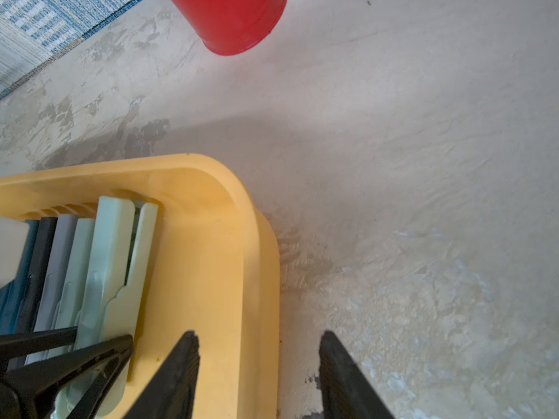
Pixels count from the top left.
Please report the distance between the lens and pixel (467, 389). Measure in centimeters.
14.4 centimeters
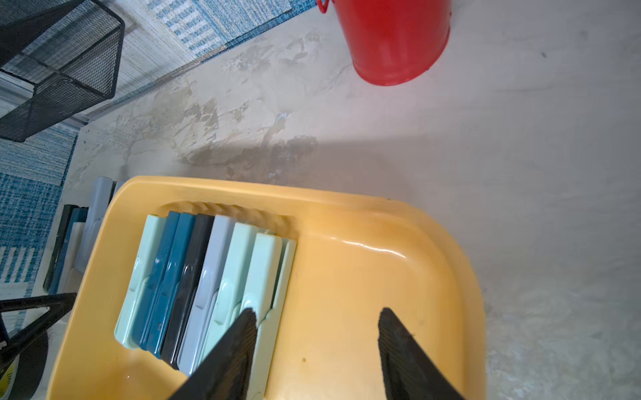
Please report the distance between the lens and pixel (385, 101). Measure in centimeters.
22.1 centimeters
